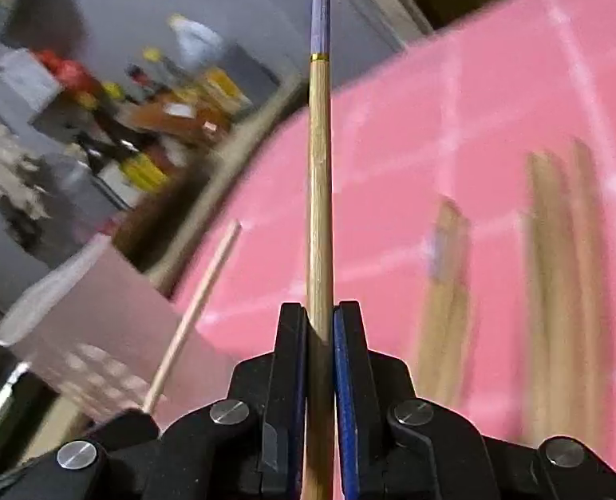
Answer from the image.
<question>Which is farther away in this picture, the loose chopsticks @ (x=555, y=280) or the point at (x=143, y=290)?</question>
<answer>The farther one is the point at (x=143, y=290).</answer>
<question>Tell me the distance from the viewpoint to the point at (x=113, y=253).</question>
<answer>The camera is 24 cm from the point at (x=113, y=253).</answer>
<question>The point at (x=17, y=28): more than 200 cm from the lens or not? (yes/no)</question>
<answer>no</answer>
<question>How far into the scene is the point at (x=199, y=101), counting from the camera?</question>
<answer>The point at (x=199, y=101) sits about 97 cm away.</answer>
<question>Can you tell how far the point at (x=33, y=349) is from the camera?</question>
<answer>Depth: 26 cm.</answer>
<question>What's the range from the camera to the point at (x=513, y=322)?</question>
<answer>19 cm, roughly.</answer>
